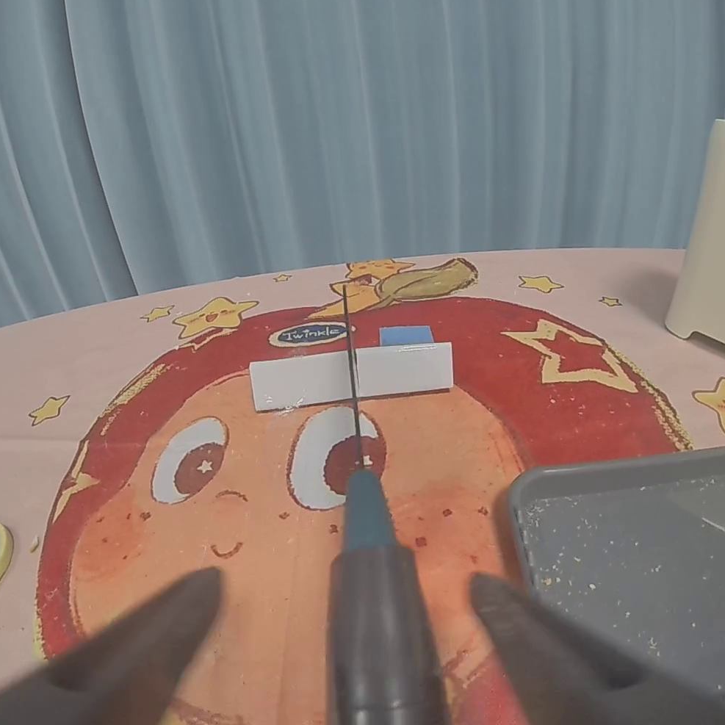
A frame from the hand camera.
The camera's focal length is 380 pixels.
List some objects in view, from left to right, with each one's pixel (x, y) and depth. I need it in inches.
white rectangular block: [320, 378], 8.4 in
blue block: [405, 335], 10.8 in

